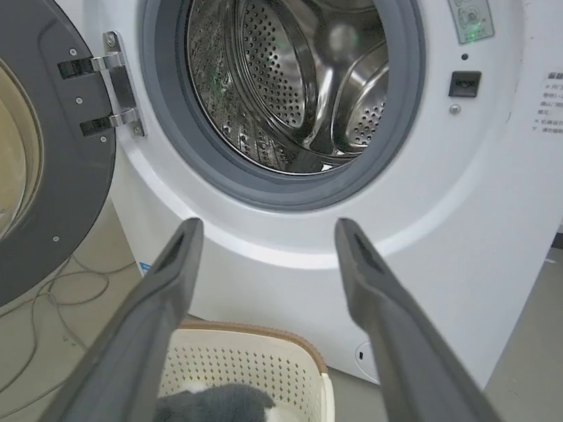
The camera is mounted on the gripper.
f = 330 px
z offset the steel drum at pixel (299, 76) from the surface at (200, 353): 20.5 cm.
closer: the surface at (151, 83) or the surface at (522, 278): The surface at (522, 278).
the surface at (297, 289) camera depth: 48.1 cm.
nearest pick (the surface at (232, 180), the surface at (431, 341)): The surface at (431, 341).
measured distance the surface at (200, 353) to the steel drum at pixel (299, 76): 57.1 cm.
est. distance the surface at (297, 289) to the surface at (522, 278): 26.3 cm.
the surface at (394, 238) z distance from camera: 38.7 cm.
